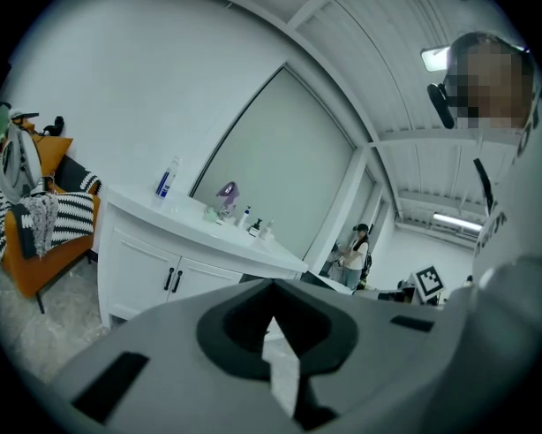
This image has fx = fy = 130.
Of the two, the surface at column 382, row 206 and the surface at column 267, row 152, which one is farther back?
surface at column 382, row 206
What's the range from the camera to the surface at column 187, row 279? Answer in m. Digits only.
0.50
From the camera, how far is the surface at column 259, row 102? Answer in m. Digits only.
1.03
Find the depth of the surface at column 388, row 265. Answer in m. Digits only.
3.05
how much deeper in the frame is the surface at column 364, row 194 than the surface at column 332, row 215
Answer in m. Digits only.
0.47
